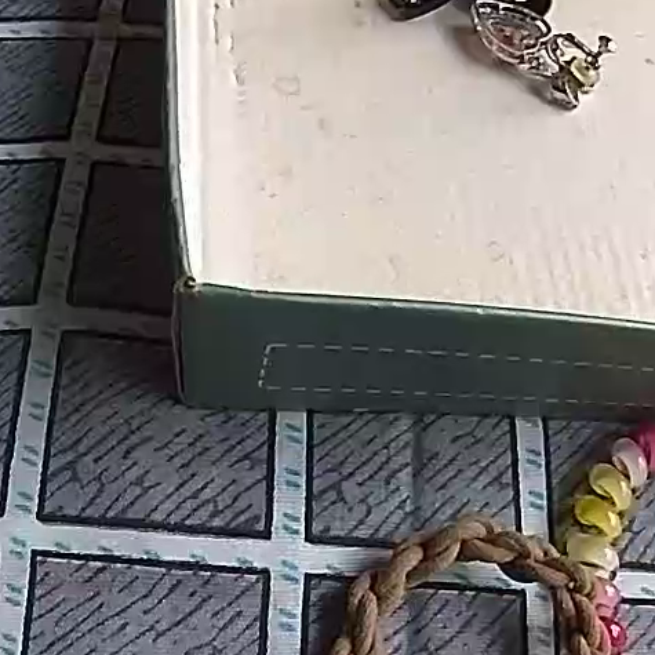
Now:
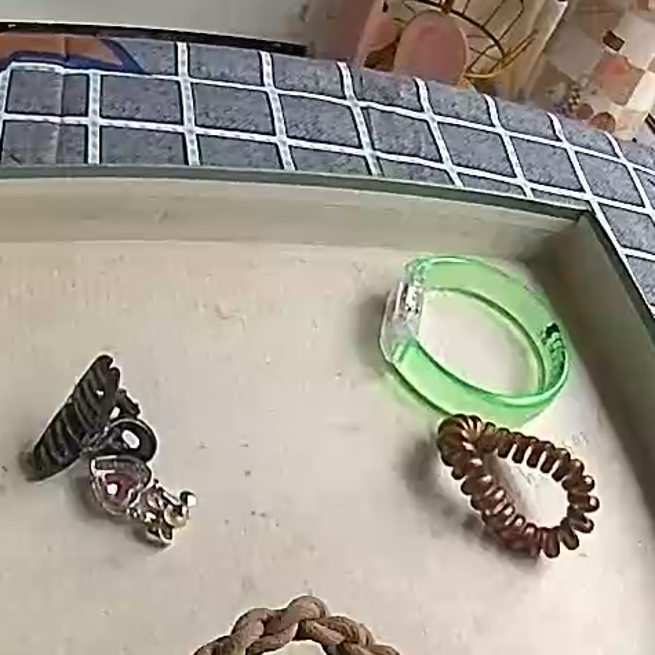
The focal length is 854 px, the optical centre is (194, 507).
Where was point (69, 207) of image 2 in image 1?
out of view
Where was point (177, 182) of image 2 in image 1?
out of view
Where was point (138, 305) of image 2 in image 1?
out of view
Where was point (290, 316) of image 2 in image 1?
out of view
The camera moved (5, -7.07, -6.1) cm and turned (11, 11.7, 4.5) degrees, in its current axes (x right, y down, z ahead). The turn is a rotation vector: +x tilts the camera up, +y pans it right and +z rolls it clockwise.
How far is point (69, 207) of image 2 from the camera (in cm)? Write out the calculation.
Same point in image 1: out of view, so can't triangulate
Depth: about 29.5 cm
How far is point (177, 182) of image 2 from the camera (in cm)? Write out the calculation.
Same point in image 1: out of view, so can't triangulate
Depth: about 29.3 cm
